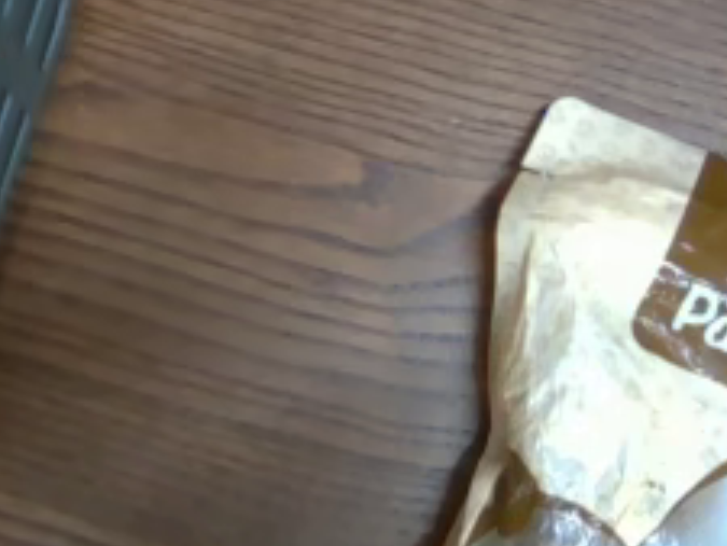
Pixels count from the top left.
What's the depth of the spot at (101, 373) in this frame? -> 29.9 cm
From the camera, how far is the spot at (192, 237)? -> 30.3 cm
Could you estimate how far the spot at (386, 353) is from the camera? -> 30.1 cm
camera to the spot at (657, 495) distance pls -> 26.5 cm
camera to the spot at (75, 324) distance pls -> 30.0 cm
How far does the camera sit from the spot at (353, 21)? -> 30.9 cm
